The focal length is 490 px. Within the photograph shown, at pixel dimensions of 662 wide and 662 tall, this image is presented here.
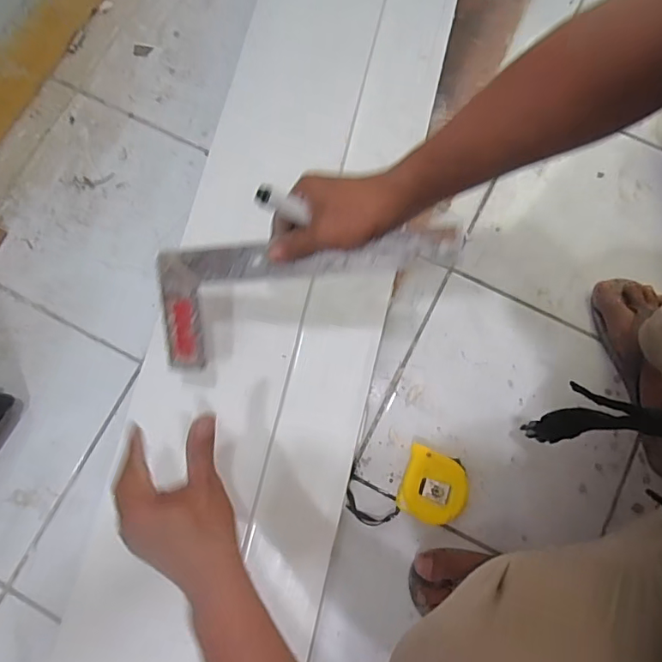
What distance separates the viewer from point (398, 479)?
23.51 inches

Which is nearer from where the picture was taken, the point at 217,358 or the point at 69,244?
the point at 217,358

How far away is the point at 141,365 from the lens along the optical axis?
0.629 metres

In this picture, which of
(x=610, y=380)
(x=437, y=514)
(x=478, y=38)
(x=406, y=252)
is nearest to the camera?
(x=406, y=252)

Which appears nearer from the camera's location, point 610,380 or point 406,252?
point 406,252

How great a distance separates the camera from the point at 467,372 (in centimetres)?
63.0

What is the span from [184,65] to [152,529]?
633 mm

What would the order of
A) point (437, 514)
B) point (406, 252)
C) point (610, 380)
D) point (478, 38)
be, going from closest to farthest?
point (406, 252)
point (437, 514)
point (610, 380)
point (478, 38)

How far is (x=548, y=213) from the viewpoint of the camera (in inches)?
26.44

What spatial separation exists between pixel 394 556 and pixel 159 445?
0.303m

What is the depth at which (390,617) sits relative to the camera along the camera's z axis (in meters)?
0.565

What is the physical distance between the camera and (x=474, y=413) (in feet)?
2.019

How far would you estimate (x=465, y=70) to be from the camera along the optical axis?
677 mm

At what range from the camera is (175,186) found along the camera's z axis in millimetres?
678

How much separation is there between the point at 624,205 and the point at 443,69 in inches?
12.19

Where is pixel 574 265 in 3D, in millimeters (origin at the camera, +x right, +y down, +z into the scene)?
(324, -87, 656)

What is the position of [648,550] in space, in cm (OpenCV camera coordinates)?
(19.9, 13.8, 30.9)

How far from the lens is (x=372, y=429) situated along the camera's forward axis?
607 millimetres

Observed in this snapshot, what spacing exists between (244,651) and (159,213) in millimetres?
536

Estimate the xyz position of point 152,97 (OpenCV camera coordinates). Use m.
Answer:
(-0.254, -0.332, 0.702)

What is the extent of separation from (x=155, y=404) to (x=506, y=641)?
0.472 m

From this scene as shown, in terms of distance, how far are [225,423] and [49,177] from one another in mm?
424

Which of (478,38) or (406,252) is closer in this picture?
(406,252)
